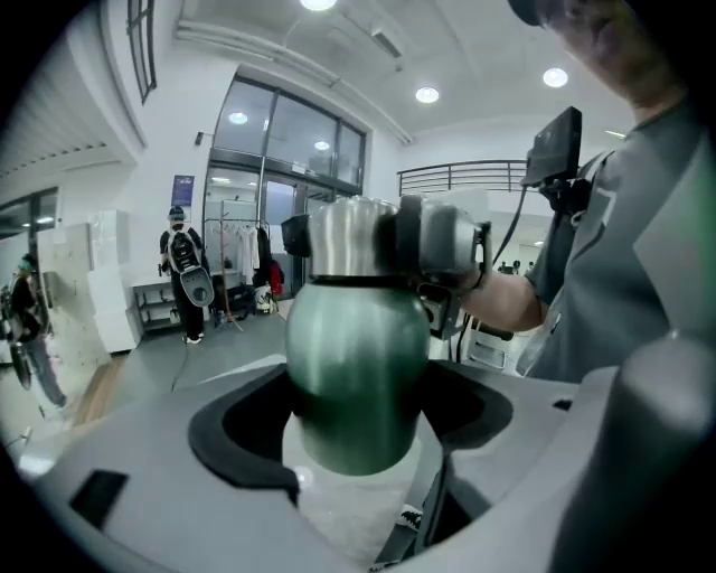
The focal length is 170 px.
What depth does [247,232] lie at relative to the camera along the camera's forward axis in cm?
222.9

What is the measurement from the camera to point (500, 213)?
3066mm

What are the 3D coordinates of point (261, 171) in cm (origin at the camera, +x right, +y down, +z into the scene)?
(-167.3, -197.0, 243.1)

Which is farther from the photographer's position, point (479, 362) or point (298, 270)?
point (298, 270)

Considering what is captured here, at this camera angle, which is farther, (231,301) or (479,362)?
(231,301)

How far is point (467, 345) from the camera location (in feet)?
5.754

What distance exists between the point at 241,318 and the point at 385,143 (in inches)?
226.26

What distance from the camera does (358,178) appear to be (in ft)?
13.807

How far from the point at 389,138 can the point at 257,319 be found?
599.9 cm

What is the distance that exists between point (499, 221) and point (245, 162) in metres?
5.313

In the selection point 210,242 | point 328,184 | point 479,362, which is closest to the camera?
point 479,362

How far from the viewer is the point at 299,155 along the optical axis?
2.887 meters

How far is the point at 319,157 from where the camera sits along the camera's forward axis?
3231mm

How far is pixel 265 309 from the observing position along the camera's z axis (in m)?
2.549

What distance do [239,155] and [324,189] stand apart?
6.178 ft

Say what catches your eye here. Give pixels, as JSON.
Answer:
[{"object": "travel cup", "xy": [358, 369]}]

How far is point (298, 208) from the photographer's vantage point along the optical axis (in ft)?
10.417

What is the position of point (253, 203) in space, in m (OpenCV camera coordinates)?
(-1.801, -1.408, 2.536)
